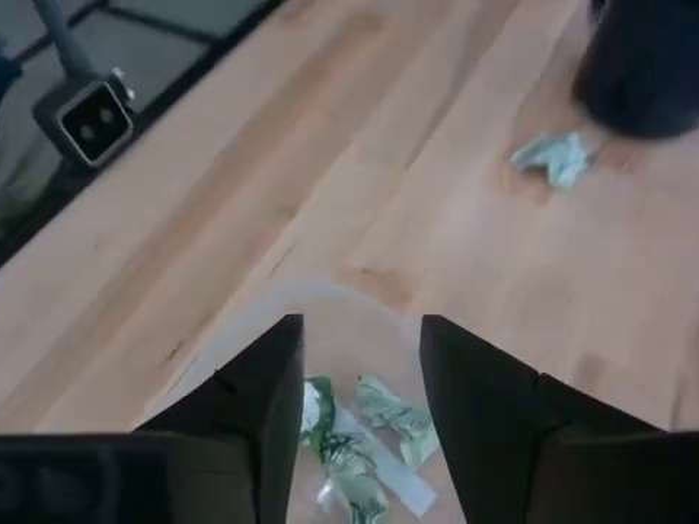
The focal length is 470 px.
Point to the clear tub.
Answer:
(353, 338)

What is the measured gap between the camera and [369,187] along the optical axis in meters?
0.31

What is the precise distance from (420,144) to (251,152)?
11.6 cm

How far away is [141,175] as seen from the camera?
12.66 inches

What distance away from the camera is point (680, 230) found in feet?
0.92

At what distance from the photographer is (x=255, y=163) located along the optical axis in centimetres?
32.3

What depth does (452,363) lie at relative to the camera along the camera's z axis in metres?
0.09

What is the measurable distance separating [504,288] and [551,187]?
0.265 feet

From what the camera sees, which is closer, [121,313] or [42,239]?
[121,313]

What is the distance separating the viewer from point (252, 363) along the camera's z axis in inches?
3.19

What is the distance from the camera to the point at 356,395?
23.7cm

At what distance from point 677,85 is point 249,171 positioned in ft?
0.86

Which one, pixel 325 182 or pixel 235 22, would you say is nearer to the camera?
pixel 325 182

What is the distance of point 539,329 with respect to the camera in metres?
0.25

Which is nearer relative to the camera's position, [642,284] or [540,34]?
[642,284]

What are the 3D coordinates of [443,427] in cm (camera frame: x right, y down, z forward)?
(1.8, 3.2, 9.2)

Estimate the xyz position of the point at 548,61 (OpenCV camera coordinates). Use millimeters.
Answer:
(150, -151, 364)

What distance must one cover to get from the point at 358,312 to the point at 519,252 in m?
0.10
